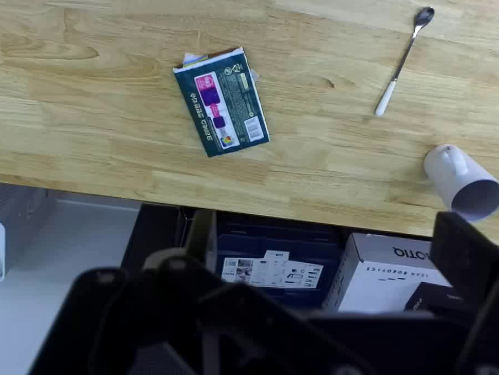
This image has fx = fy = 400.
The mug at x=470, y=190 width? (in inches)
Close to 3.2 inches.
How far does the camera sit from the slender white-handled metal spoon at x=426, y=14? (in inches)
Depth: 23.3 inches.
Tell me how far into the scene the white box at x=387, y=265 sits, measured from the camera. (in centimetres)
The white box at x=387, y=265 sits about 107.8 centimetres away.
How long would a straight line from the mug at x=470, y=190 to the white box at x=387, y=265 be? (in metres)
~0.444 metres
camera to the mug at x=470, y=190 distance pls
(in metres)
Depth: 0.687 metres.
